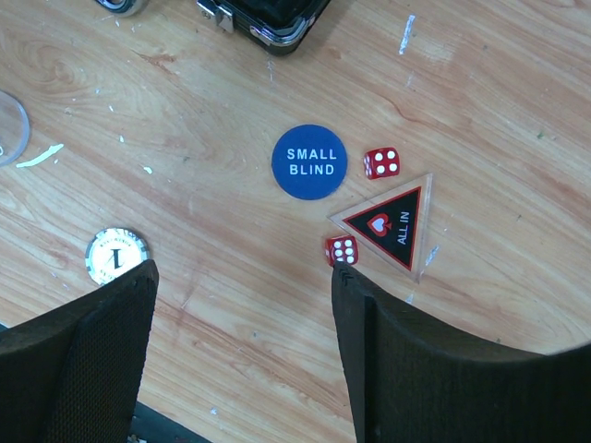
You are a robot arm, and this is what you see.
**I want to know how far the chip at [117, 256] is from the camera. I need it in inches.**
That's 9.6 inches.

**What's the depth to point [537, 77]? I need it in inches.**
Roughly 10.5 inches from the viewpoint.

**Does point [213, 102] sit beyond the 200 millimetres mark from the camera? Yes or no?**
Yes.

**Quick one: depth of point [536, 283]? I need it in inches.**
10.7 inches or so.

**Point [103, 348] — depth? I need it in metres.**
That's 0.093 metres.

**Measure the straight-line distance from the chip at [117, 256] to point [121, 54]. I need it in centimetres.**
Just about 13.0 centimetres.

